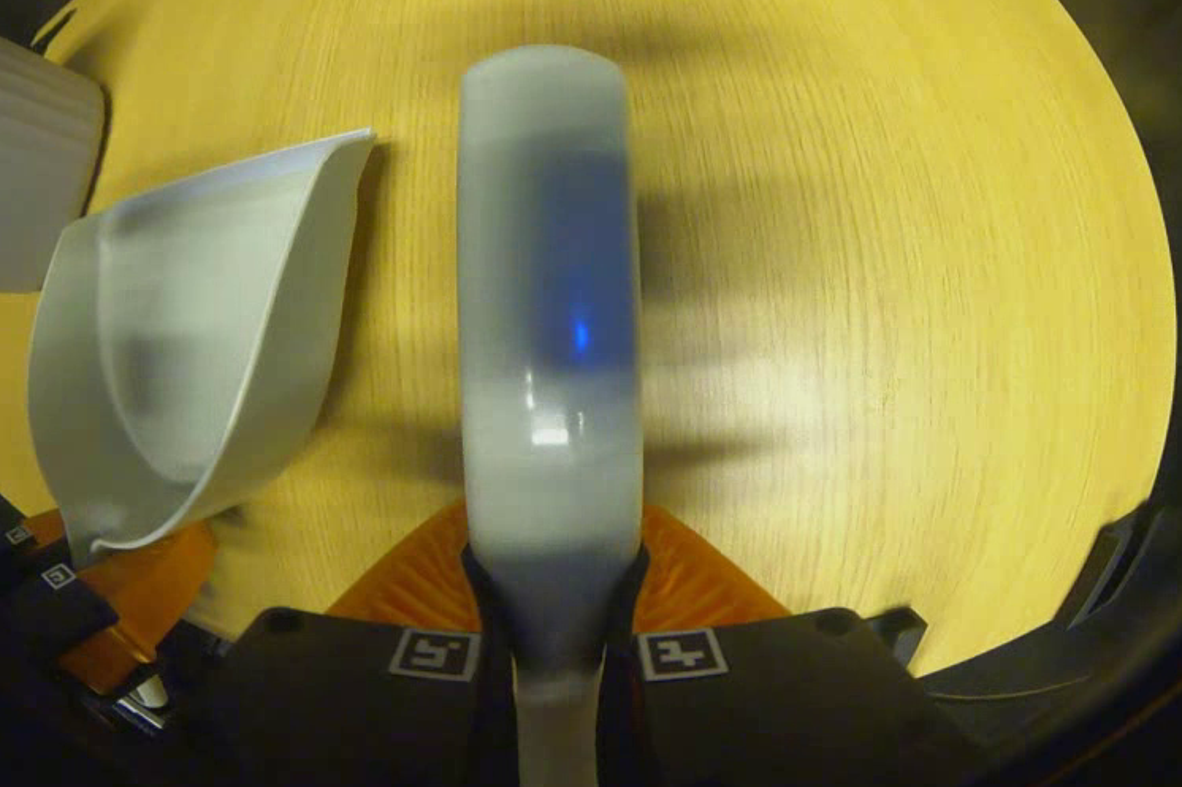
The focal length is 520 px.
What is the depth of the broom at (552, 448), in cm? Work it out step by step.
Physical size ≈ 3.5 cm
Edge pixels: (462, 452), (643, 445)
Size in pixels = √((643 - 462)² + (452 - 445)²) = 181 px
Depth = focal length · physical size / size in pixels = 520 · 3.5 / 181 = 10.1 cm
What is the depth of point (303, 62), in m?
0.180
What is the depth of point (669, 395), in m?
0.157
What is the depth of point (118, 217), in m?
0.192
